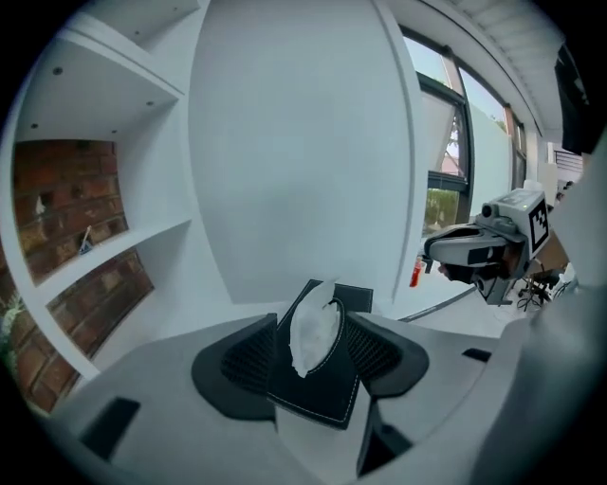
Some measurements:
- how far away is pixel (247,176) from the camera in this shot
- Roughly 50.4 cm from the viewpoint.
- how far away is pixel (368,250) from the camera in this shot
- Roughly 65.9 cm from the viewpoint.
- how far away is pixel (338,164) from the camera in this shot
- Roughly 51.3 cm from the viewpoint.
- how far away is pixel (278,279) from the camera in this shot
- Roughly 67.7 cm from the viewpoint.
